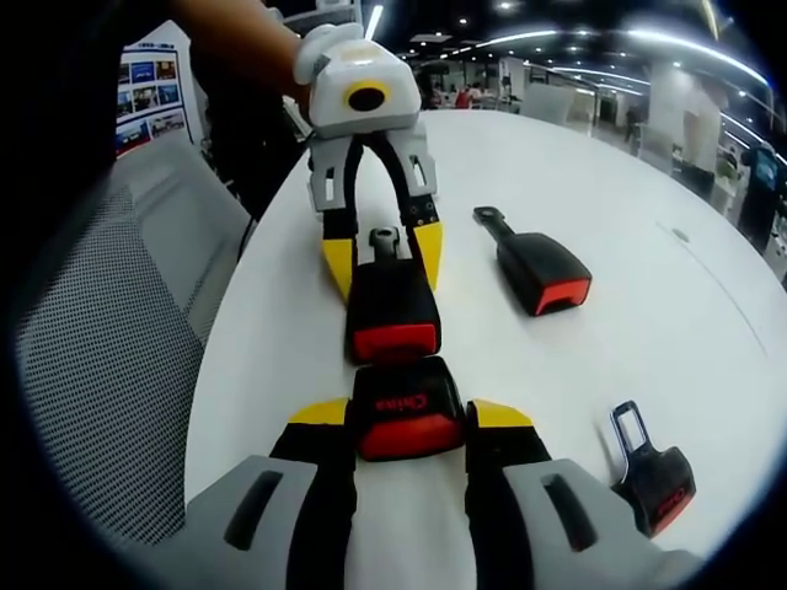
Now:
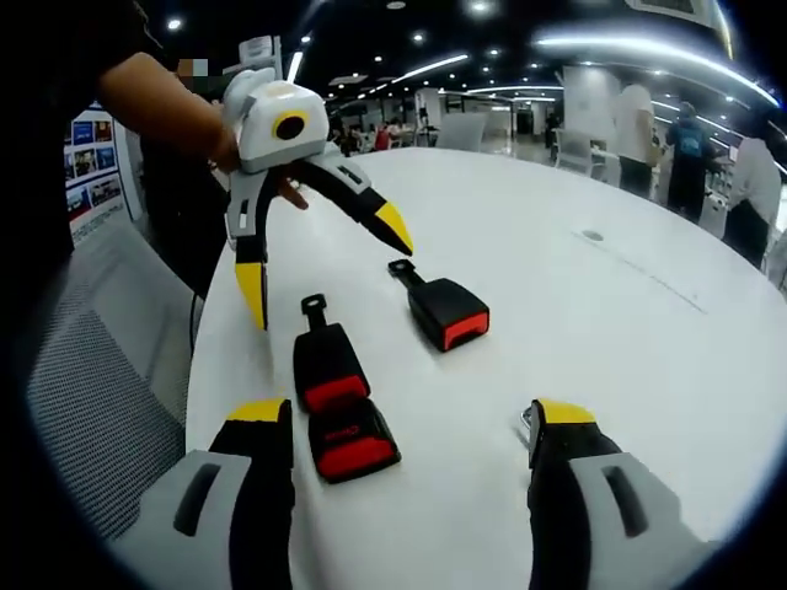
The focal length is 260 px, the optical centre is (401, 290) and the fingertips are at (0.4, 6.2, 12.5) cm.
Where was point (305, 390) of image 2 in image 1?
[357, 331]
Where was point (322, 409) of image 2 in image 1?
[376, 359]
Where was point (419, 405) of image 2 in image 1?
[499, 375]
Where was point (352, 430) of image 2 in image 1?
[416, 402]
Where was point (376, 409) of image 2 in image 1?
[450, 375]
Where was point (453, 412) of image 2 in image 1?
[535, 391]
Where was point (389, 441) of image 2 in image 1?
[461, 422]
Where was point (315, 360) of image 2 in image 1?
[377, 299]
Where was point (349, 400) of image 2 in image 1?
[414, 353]
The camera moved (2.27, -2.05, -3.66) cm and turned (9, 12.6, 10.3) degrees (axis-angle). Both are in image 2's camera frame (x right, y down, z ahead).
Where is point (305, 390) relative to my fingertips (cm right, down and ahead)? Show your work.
Same point in image 1: (357, 331)
Lens distortion: small
Corrected for the turn = (357, 331) rotated by (-9, -12.6, -10.3) degrees = (305, 392)
Disparity in y = 392 − 390 = 2 px, too small to triangulate
Estimated depth ≈ 15.9 cm
Right of the camera ≈ -6.5 cm
Down from the camera ≈ 6.8 cm
From the fingertips = (right, down, depth) − fingertips = (-6.5, 6.8, 15.9) − (0.4, 6.2, 12.5) = (-6.9, 0.6, 3.4) cm
Is that point where the fingertips would close? no
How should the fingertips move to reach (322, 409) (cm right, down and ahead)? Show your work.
Same point in image 1: (376, 359)
Lens distortion: too large to triangulate
Estimated depth ≈ 15.4 cm
Right of the camera ≈ -5.2 cm
Down from the camera ≈ 8.0 cm
From the fingertips = (right, down, depth) − fingertips = (-5.2, 8.0, 15.4) − (0.4, 6.2, 12.5) = (-5.6, 1.8, 2.9) cm
Is that point where the fingertips would close? no
